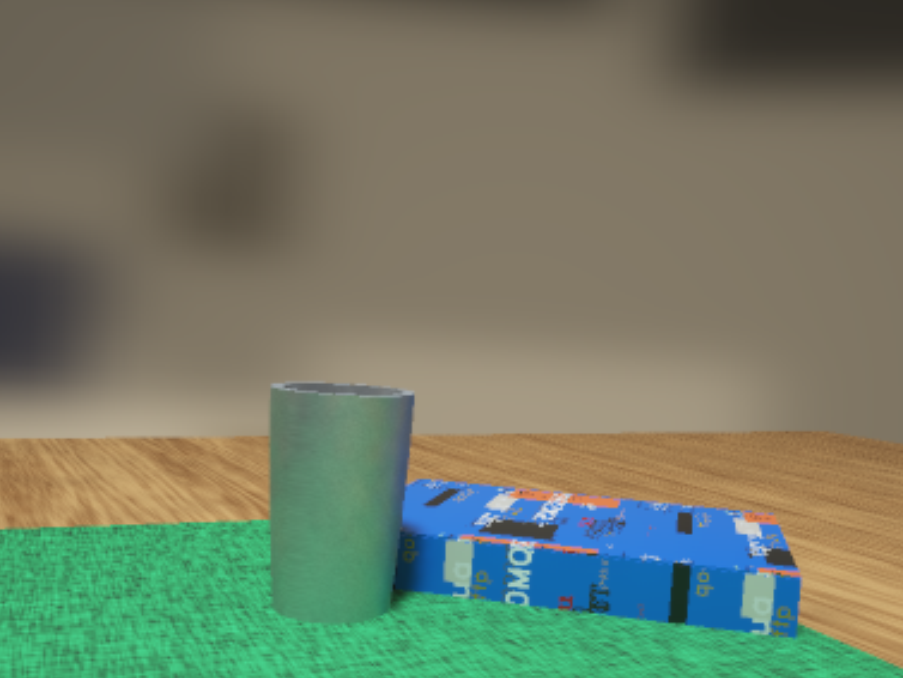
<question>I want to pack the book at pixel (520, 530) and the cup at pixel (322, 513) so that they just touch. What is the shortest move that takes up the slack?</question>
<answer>About 0.007 m.</answer>
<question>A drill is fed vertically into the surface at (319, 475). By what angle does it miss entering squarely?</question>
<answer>About 87°.</answer>
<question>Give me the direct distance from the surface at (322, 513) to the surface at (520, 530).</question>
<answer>About 0.110 m.</answer>
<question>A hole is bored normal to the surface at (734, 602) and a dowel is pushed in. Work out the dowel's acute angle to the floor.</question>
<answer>About 0°.</answer>
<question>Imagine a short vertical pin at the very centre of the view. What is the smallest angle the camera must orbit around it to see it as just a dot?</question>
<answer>About 89°.</answer>
